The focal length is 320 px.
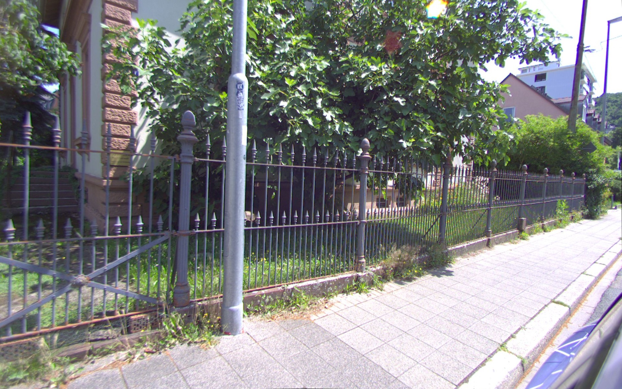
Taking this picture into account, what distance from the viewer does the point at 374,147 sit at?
458 cm

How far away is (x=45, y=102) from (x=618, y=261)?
796 inches

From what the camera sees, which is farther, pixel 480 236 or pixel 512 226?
pixel 512 226

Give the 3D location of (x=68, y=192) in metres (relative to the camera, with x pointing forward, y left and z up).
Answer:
(8.31, 6.16, -0.05)

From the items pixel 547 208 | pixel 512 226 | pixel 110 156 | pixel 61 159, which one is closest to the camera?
pixel 61 159

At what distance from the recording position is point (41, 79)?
167 inches

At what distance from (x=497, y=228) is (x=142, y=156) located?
749cm

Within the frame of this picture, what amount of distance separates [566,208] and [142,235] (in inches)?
480

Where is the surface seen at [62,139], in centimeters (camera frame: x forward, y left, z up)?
(206, 156, 32)

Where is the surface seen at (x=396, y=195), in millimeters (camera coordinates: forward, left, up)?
(9828, -2742, -128)

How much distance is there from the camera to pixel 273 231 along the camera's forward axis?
222 inches

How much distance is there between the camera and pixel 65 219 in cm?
685

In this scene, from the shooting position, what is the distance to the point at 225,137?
395 cm

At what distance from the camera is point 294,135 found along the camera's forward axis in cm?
429

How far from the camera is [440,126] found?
4.97 meters

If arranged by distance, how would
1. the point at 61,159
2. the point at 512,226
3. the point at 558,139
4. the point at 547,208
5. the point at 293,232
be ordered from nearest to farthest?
the point at 61,159, the point at 293,232, the point at 512,226, the point at 547,208, the point at 558,139

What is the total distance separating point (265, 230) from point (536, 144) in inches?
587

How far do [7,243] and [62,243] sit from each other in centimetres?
73

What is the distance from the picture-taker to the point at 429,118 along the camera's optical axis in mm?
4943

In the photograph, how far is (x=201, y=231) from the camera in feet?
18.2

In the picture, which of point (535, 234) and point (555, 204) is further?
point (555, 204)

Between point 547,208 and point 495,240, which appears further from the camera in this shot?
point 547,208

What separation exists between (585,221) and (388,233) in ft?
34.4
